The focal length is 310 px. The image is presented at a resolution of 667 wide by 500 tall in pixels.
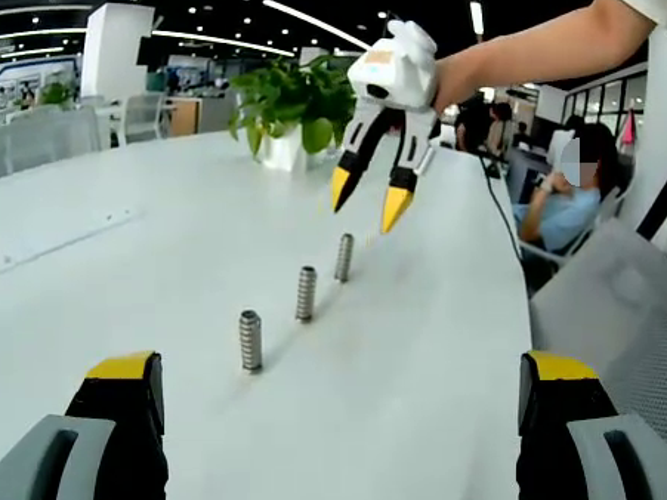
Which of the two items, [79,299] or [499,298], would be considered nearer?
[79,299]

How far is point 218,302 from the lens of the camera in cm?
30.1

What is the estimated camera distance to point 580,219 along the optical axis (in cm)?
83.1

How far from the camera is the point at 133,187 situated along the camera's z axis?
1.795ft

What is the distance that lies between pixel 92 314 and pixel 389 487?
29.9 centimetres

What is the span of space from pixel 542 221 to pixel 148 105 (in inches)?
129.98

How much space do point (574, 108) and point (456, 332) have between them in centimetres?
603.5

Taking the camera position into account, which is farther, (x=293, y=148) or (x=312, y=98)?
(x=293, y=148)

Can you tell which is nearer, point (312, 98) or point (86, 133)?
point (312, 98)

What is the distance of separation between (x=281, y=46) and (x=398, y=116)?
6.820 m

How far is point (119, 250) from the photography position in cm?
34.4

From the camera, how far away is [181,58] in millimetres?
5141

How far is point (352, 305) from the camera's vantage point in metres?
0.330

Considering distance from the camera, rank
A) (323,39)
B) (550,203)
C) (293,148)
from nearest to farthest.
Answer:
1. (293,148)
2. (550,203)
3. (323,39)

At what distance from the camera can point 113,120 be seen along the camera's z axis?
2212 millimetres

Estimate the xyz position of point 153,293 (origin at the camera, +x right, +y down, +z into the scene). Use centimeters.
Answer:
(-19.0, 4.9, 29.1)

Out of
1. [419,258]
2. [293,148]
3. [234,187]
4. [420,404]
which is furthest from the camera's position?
[293,148]

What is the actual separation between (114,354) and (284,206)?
15.66 inches

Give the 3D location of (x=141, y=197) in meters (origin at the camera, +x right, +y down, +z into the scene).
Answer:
(-0.361, -0.092, 0.503)

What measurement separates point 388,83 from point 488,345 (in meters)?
0.275

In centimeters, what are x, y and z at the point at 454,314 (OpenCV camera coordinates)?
(13.7, 7.5, 33.3)

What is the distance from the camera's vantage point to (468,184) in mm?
936

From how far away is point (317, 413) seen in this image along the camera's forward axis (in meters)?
0.208
